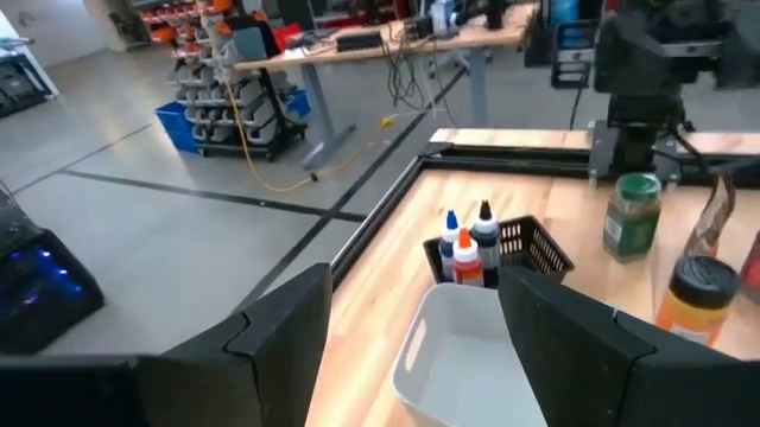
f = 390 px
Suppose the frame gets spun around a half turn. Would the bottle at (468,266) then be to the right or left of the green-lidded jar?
right
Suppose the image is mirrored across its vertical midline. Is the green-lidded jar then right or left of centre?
left
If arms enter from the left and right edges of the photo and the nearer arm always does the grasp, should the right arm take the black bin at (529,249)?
yes
